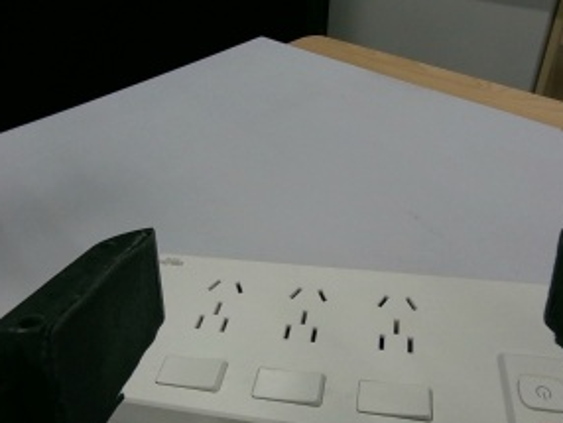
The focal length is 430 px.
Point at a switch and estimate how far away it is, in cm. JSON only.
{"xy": [400, 400], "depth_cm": 17.1}
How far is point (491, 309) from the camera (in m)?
0.202
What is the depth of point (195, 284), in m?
0.226
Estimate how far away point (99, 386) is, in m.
0.069
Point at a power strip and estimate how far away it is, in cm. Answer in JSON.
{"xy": [308, 359], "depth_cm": 18.9}
